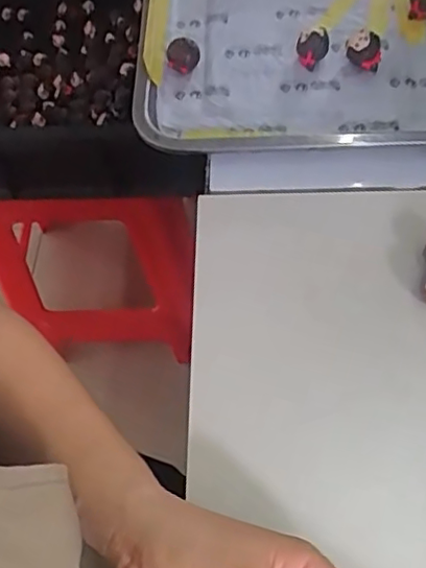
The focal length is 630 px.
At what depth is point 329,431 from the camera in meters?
0.360

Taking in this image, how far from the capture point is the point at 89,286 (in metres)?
1.429

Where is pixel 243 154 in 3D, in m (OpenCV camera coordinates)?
(0.021, -0.090, 0.446)

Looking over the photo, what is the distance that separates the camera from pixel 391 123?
0.469 m

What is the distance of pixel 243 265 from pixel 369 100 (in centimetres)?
17.6

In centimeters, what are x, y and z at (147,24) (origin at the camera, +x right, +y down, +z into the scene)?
(-5.2, -20.3, 50.7)

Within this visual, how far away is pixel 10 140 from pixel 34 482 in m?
0.564

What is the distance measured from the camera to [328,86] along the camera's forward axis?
0.491 m

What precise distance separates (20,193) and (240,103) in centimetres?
43.2

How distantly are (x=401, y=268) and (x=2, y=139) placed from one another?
1.733 ft

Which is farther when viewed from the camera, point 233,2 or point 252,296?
point 233,2

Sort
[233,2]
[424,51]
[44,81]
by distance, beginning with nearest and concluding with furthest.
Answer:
1. [424,51]
2. [233,2]
3. [44,81]

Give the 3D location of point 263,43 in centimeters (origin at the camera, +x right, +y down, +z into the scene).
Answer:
(4.1, -19.4, 52.2)

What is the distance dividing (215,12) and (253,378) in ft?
1.084

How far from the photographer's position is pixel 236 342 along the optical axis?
0.388m

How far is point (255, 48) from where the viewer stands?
1.703ft

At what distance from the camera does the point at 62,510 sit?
27.9cm

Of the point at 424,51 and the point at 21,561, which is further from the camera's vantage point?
the point at 424,51

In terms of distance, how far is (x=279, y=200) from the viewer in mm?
444

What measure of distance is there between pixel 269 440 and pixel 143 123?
244mm

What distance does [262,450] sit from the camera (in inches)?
13.98

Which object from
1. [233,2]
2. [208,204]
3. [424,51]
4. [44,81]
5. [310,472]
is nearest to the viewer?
[310,472]
